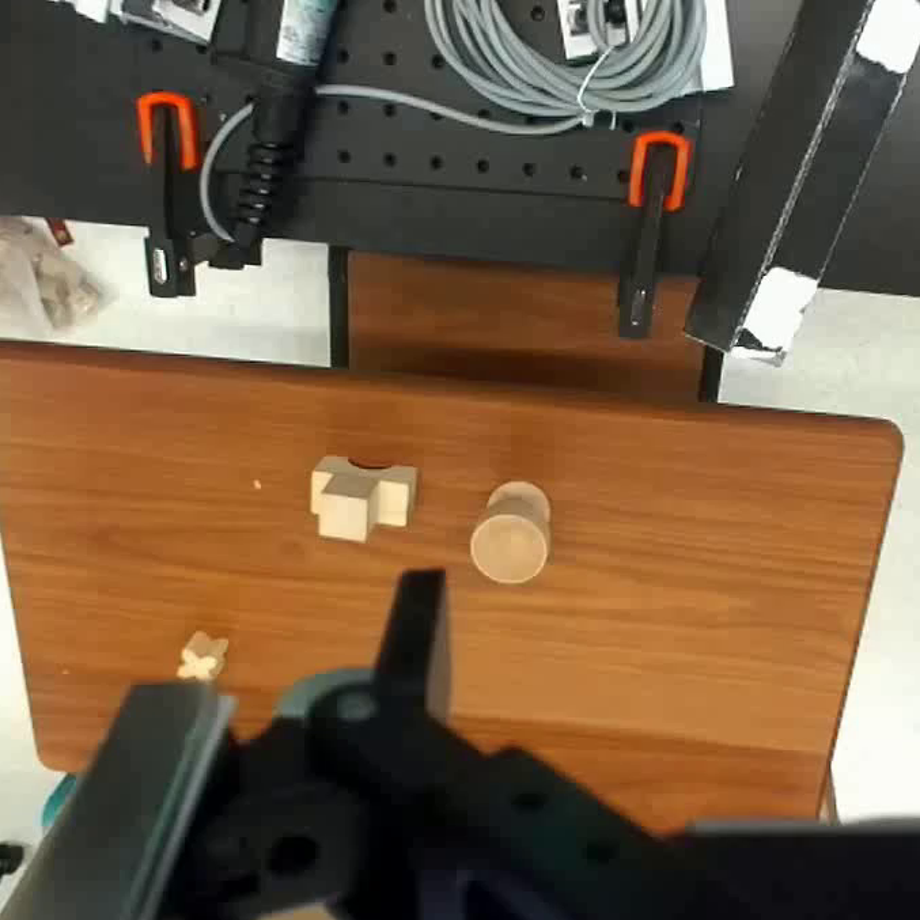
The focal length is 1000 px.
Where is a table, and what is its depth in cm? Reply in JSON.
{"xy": [662, 544], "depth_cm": 64.5}
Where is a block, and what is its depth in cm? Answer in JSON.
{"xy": [396, 492], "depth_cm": 61.0}
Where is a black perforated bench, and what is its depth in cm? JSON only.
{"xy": [461, 169], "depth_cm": 54.1}
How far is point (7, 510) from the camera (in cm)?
68.7
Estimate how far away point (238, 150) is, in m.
0.54
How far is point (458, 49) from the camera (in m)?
0.53
